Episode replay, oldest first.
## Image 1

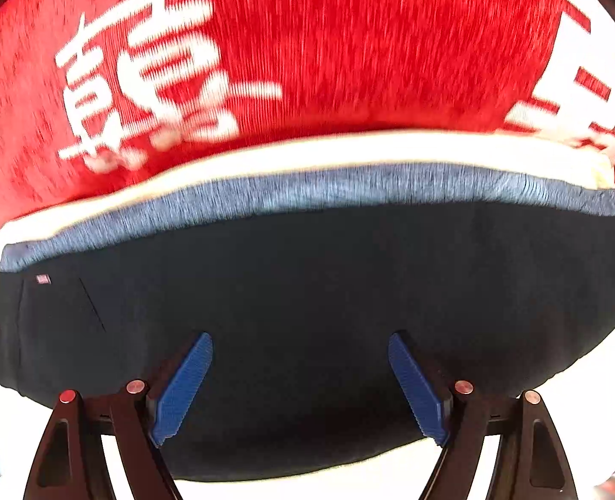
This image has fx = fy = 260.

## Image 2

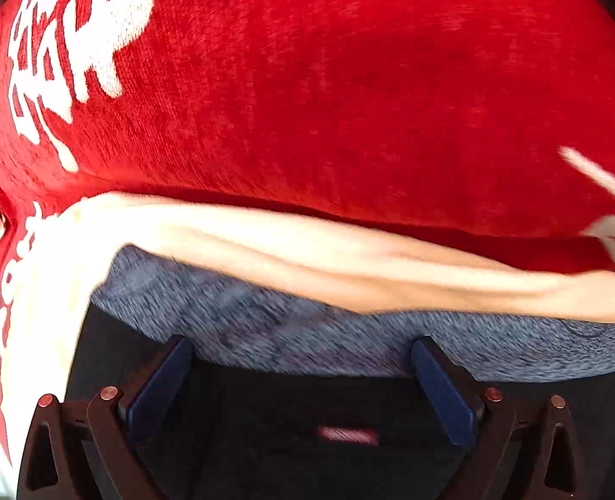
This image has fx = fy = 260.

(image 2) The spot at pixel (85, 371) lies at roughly 4.3 in from the camera.
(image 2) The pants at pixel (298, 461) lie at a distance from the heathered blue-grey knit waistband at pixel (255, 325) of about 2.6 in.
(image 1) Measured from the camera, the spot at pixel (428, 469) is 5.2 in away.
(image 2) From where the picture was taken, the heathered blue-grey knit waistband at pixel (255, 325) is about 4.6 in away.
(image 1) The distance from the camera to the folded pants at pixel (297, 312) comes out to 6.8 in.
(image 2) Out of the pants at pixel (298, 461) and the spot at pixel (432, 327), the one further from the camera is the spot at pixel (432, 327).
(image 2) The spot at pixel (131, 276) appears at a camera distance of 5.1 in.
